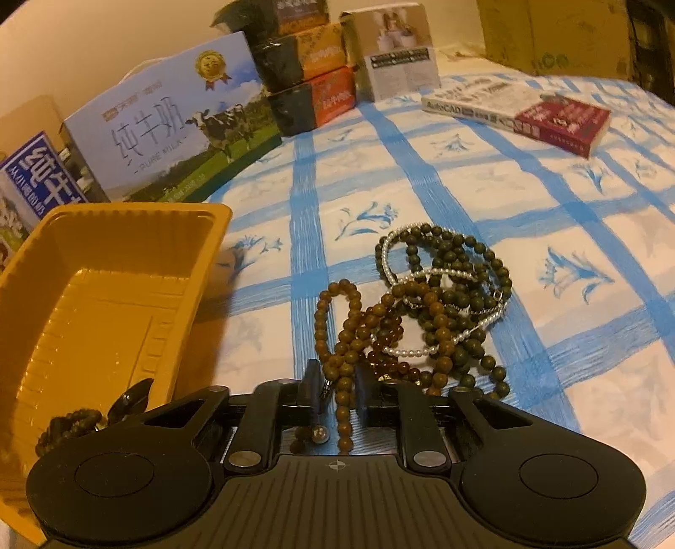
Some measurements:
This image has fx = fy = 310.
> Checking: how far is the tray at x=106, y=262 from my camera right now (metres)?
approx. 0.249 metres
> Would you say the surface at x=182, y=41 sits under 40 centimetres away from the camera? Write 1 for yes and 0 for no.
0
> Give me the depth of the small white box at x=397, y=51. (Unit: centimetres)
approx. 42.1 centimetres
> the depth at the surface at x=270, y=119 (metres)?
approx. 0.420 metres
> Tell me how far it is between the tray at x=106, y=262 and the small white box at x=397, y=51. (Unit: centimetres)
approx. 53.9 centimetres
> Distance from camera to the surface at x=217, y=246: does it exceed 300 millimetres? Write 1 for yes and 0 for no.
0
